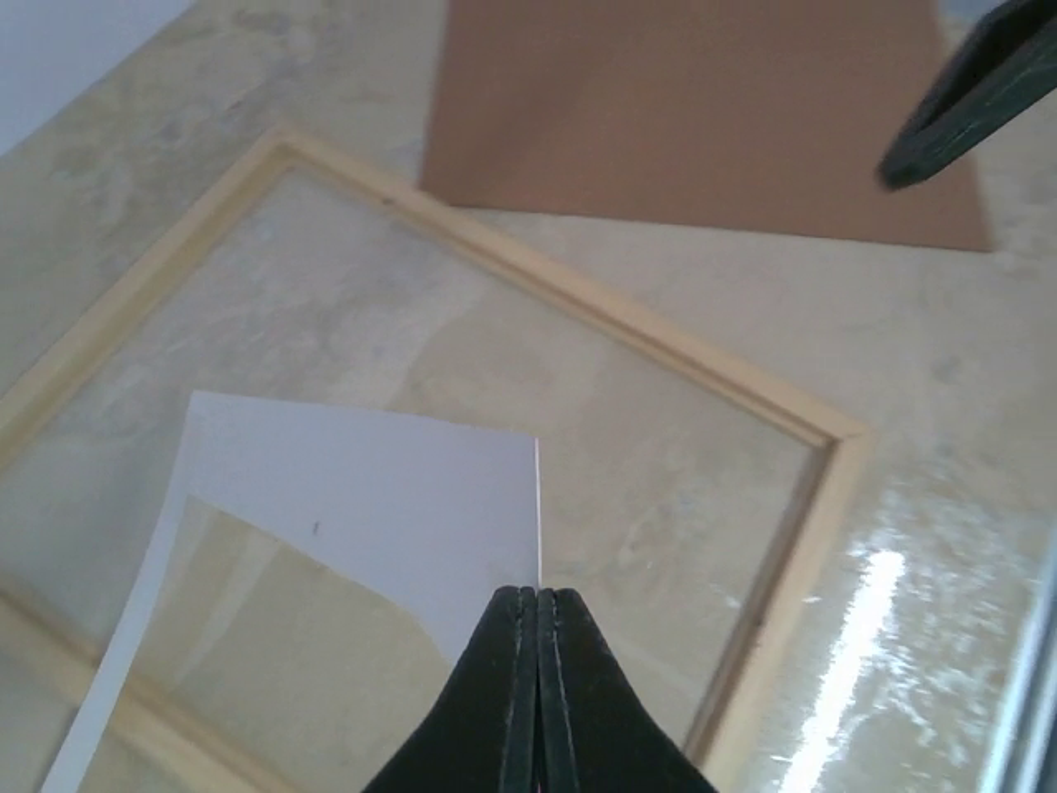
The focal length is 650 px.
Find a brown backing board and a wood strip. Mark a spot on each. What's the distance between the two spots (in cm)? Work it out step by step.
Brown backing board: at (729, 114), depth ≈ 48.2 cm
Wood strip: at (768, 397), depth ≈ 39.2 cm
Offset in the image plane ≈ 21.2 cm
Depth offset = 48.2 - 39.2 = 9.0 cm
Straight-line distance = sqrt(offset in the image plane^2 + depth offset^2) = sqrt(21.2^2 + 9.0^2) = 23.0 cm
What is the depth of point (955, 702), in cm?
33.7
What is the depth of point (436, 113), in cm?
47.0
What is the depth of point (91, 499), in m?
0.355
